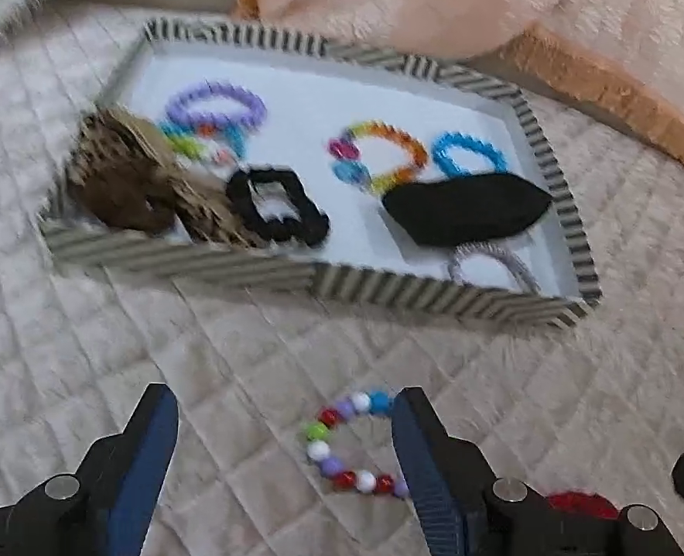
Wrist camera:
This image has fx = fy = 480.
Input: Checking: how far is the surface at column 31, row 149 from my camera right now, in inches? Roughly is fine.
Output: approx. 11 in
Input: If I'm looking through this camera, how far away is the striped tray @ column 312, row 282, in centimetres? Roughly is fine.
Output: approx. 25 cm
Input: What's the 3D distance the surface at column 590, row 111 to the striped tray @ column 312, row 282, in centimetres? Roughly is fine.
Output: approx. 43 cm
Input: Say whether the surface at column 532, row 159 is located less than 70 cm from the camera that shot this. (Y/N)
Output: Y
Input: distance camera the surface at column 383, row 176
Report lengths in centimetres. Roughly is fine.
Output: approx. 32 cm
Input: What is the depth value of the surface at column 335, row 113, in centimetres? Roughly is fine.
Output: approx. 36 cm
